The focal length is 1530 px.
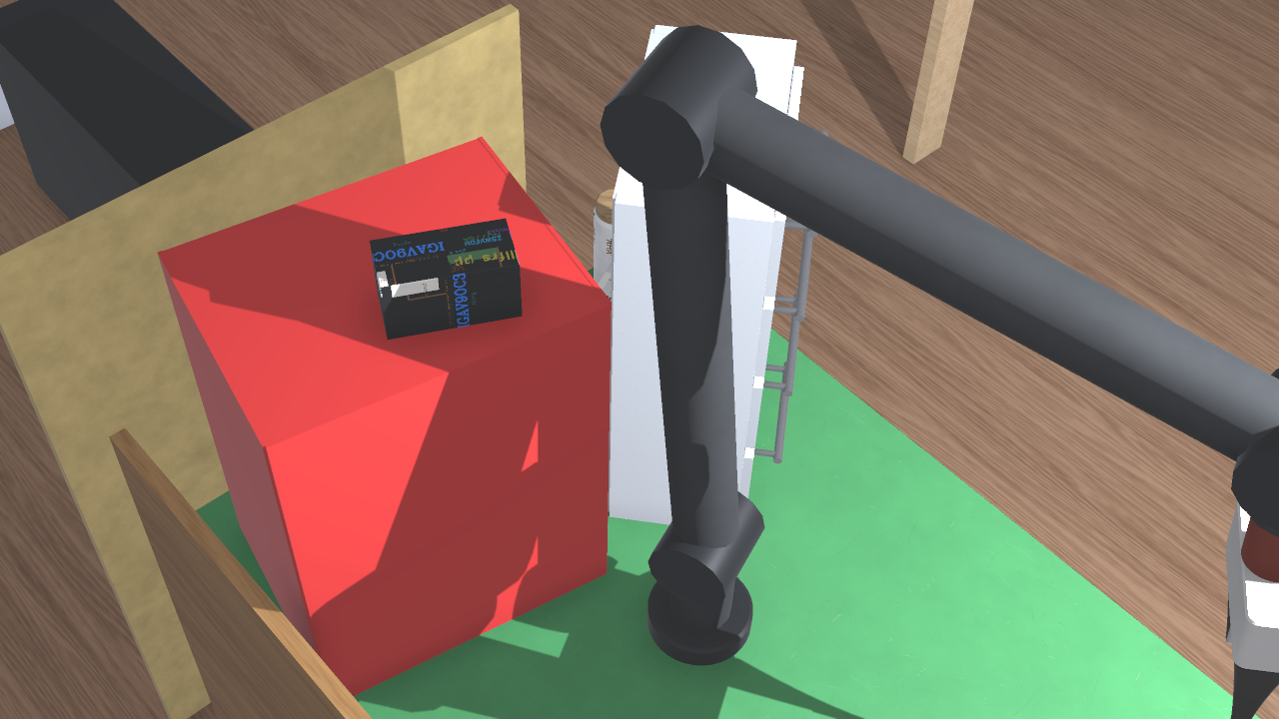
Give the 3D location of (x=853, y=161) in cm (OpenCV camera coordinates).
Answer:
(17.1, -15.9, 122.7)

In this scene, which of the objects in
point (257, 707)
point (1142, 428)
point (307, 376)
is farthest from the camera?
point (1142, 428)

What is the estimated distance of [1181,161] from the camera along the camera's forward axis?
3.81m

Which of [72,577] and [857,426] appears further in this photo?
[72,577]

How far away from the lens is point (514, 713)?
68.42 inches

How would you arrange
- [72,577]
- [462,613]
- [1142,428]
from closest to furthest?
[462,613] → [72,577] → [1142,428]

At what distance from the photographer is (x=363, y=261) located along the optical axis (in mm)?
1532

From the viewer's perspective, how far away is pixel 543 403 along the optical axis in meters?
1.55

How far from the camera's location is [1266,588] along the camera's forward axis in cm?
128.3

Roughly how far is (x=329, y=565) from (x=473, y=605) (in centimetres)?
24.6

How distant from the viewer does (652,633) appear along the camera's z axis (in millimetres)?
1792

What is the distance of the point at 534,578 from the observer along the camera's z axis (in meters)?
1.78

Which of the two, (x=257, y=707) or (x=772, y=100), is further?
(x=257, y=707)

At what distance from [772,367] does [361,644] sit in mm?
642

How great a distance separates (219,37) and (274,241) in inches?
106.17

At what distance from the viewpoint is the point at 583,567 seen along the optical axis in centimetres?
182.3

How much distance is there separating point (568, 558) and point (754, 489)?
28.9cm

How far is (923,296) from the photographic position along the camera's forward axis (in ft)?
11.44

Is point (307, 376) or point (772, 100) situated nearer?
point (307, 376)

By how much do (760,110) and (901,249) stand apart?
6.27 inches

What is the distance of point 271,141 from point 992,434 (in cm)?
175.9

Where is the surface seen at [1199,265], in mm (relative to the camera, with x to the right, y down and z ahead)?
(1305, -220, 3573)

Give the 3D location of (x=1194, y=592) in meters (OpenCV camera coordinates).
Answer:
(1.080, 0.454, 2.983)
